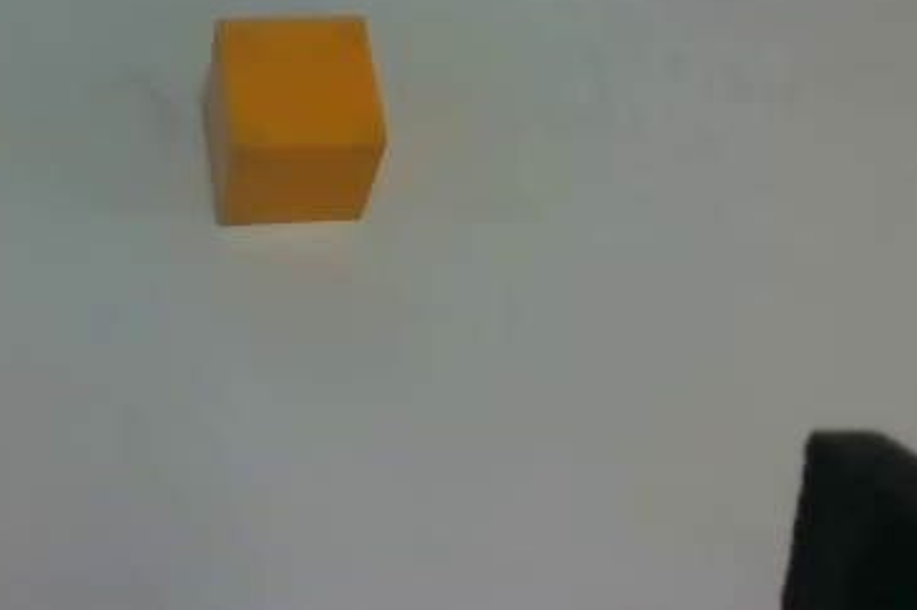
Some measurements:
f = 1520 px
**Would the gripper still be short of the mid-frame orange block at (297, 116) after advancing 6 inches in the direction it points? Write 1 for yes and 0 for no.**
1

